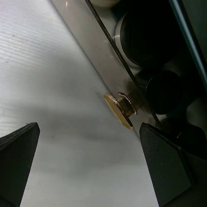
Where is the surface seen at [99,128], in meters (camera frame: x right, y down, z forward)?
(-0.005, 0.030, 0.202)

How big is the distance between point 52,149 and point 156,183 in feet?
0.384

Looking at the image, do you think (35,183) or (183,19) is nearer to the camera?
(183,19)

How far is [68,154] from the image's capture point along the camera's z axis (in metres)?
0.196

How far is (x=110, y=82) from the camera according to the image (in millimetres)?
193

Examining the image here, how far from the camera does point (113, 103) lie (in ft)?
0.578

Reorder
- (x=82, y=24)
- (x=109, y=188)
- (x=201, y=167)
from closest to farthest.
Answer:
1. (x=201, y=167)
2. (x=82, y=24)
3. (x=109, y=188)

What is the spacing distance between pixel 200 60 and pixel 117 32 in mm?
89

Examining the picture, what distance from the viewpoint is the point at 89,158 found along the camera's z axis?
0.206 metres

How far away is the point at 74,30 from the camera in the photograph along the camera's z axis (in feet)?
0.558

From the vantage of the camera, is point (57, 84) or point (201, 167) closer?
point (201, 167)

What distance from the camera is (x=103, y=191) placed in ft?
0.731

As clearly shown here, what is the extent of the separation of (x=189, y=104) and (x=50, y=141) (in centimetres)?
17.6

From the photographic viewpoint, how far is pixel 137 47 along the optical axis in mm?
160

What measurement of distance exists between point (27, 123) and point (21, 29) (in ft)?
0.307

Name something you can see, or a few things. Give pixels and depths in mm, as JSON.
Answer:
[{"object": "smaller jar", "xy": [163, 91], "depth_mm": 169}, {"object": "round black jars", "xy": [148, 36], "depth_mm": 159}, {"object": "gold drawer knob", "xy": [119, 111], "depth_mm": 174}]

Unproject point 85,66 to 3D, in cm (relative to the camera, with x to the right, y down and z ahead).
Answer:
(-1.9, -4.0, 18.1)

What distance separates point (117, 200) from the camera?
0.766ft
